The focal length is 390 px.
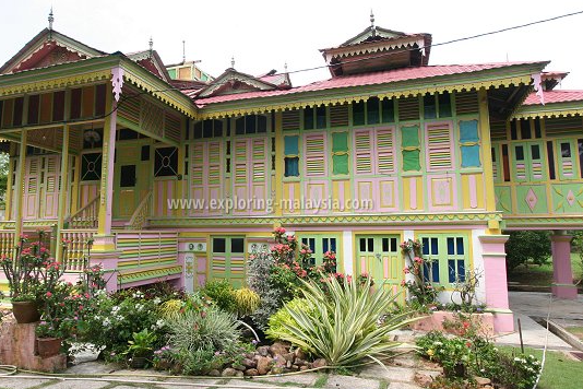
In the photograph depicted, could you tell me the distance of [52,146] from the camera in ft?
32.1

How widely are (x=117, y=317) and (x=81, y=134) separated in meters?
6.94

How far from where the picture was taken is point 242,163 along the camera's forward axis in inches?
385

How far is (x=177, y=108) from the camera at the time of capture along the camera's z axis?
856 centimetres

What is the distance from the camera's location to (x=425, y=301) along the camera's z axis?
8.03 m

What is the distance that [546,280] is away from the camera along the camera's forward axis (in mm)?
16666

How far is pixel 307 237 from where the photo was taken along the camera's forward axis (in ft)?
30.0

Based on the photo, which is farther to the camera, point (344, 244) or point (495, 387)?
point (344, 244)

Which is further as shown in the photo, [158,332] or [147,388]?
[158,332]

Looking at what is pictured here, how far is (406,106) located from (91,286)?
7404 millimetres

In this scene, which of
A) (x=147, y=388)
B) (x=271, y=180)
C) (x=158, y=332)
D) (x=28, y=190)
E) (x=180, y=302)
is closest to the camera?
(x=147, y=388)

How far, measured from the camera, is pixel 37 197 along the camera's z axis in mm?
11135

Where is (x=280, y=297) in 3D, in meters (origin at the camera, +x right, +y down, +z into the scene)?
(-0.25, 2.04, 7.72)

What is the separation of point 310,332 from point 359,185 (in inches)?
164

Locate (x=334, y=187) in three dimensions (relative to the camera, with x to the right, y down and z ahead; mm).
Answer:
(983, -178, 9128)

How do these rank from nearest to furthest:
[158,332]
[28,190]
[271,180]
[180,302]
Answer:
[158,332] < [180,302] < [271,180] < [28,190]

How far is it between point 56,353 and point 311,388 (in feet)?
10.9

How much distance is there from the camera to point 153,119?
8.89 metres

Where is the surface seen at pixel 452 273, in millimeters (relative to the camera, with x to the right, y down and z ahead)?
(3261, 1605, 8172)

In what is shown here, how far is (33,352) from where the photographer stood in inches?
190

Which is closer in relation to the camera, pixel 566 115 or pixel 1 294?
pixel 1 294

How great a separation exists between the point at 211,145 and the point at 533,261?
17.5 metres

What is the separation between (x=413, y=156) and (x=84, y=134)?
8.73 m
